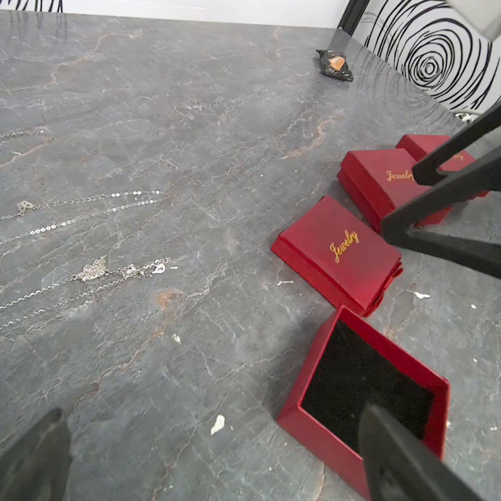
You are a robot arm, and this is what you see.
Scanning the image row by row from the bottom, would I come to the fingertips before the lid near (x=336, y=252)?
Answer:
Yes.
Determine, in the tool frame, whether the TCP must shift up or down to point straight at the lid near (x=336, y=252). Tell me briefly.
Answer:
Move down.
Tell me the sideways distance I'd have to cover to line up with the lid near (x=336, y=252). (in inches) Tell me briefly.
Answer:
For the lid near (x=336, y=252): 4.1 inches to the right.
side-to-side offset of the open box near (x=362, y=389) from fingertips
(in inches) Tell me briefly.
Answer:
Looks like 3.7 inches to the right.
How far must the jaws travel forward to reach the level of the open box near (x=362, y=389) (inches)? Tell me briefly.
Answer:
3.4 inches ahead.
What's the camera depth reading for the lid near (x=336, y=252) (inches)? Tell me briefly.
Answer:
The camera is 11.3 inches from the lid near (x=336, y=252).
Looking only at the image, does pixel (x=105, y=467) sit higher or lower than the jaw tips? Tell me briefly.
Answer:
Pixel (x=105, y=467) is lower in the image.
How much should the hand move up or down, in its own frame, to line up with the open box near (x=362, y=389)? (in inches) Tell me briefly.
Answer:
Go 3.7 inches down.
